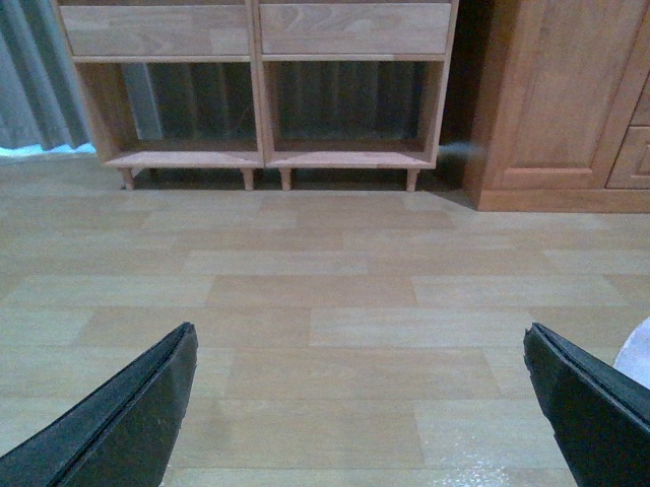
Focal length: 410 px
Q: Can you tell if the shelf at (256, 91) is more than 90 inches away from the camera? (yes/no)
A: No
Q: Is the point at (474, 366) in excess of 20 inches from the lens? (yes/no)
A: Yes
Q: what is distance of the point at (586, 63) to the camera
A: 42.1 inches
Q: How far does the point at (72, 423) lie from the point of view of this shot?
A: 2.7 inches
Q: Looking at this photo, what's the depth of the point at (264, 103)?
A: 51.0 inches
